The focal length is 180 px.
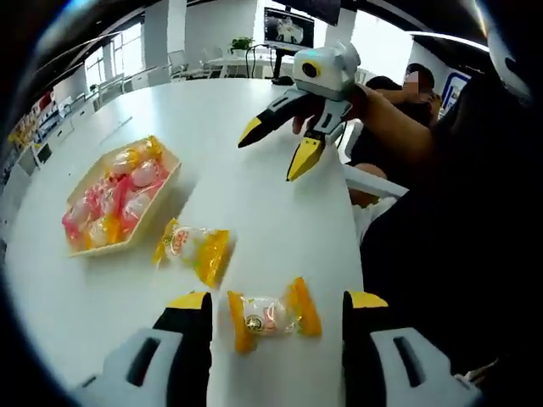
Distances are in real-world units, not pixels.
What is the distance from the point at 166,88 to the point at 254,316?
890 millimetres

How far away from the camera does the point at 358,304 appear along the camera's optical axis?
0.081m

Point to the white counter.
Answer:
(280, 170)

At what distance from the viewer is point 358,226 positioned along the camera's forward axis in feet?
0.993

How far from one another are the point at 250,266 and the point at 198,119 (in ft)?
1.088

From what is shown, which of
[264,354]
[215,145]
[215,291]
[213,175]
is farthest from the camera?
[215,145]

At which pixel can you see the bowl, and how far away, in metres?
[167,158], 0.197 metres

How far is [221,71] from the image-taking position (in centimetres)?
169.6

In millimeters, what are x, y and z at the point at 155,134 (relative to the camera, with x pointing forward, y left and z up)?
(286, 252, 150)

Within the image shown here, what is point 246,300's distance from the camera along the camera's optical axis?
0.124 m

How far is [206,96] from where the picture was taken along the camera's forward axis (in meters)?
0.441

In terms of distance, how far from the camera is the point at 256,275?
0.149 meters

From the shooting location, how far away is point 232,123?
1.058 ft

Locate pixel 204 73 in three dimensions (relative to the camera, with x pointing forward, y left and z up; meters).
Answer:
(2.136, 1.177, 2.169)

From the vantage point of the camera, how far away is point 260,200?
20.4cm

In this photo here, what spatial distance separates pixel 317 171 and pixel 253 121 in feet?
0.382

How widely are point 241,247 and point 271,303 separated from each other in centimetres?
6.4

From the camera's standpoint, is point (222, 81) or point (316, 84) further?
point (222, 81)

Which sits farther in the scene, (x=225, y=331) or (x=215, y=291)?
(x=215, y=291)
